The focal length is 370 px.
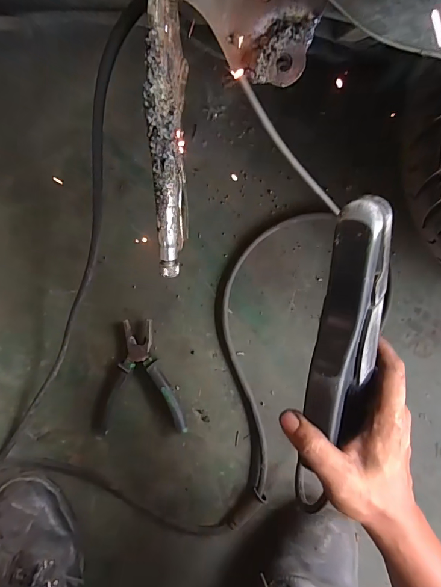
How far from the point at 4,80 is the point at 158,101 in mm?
473

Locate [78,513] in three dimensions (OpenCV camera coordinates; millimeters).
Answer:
(-208, 323, 540)

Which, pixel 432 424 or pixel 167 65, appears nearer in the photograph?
pixel 167 65

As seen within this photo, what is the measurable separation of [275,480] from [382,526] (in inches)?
9.97

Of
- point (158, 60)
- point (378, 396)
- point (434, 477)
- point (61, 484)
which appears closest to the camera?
point (158, 60)

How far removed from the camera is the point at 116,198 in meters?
0.532

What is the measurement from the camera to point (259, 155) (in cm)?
53.7

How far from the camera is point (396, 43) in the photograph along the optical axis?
0.220 m

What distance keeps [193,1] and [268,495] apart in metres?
0.549

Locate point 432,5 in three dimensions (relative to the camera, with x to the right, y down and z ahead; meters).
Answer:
(0.111, -0.151, 0.193)

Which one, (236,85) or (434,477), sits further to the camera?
(236,85)

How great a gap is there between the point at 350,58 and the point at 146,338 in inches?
19.13

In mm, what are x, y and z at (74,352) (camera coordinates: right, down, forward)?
(-218, 89, 552)

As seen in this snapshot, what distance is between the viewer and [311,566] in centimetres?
44.4

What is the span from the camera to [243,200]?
0.538m

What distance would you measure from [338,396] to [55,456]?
469mm

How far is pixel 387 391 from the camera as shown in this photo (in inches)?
11.08

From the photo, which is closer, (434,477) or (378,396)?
(378,396)

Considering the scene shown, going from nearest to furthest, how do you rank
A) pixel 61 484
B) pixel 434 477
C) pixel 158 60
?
pixel 158 60 → pixel 434 477 → pixel 61 484

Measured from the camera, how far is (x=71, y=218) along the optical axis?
0.572 m

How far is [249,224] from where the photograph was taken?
534mm

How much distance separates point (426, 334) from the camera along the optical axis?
498mm
